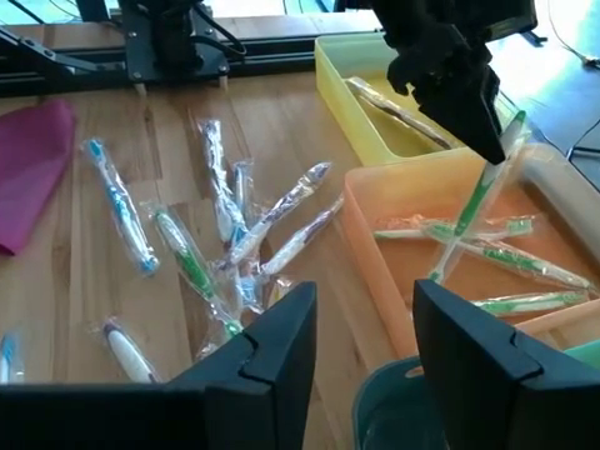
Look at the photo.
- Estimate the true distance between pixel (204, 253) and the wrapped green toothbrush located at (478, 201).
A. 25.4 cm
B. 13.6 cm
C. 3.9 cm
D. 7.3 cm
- A
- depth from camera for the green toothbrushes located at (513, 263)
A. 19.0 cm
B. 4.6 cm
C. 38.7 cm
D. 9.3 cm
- C
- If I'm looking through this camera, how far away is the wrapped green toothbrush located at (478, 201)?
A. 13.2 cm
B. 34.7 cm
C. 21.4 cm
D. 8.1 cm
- B
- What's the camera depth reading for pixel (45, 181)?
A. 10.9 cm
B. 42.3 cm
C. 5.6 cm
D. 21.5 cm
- B
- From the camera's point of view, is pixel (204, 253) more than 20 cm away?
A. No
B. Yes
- B
